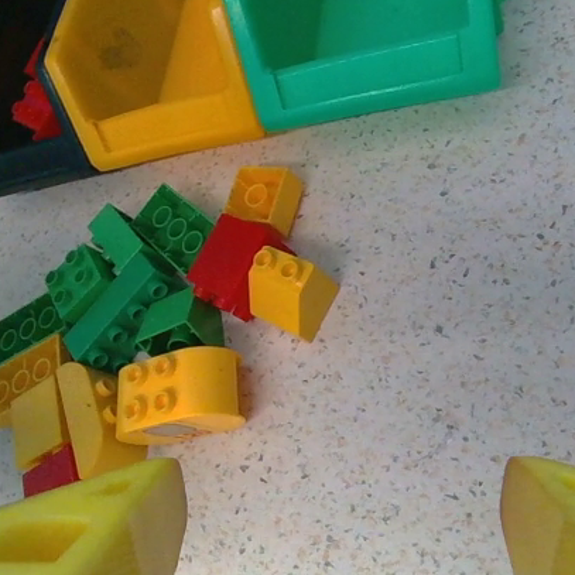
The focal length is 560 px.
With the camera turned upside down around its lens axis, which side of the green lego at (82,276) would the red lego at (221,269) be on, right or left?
Left.
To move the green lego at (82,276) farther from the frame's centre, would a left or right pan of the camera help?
Right.
